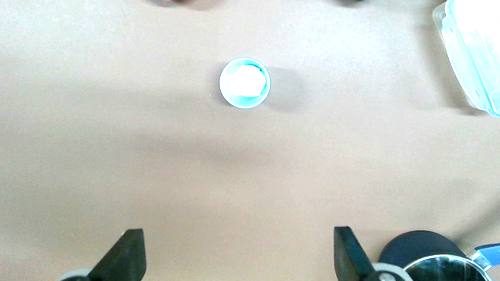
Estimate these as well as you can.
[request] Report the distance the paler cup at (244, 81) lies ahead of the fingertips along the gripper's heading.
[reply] 15.7 inches
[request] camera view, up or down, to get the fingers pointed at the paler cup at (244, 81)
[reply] Up
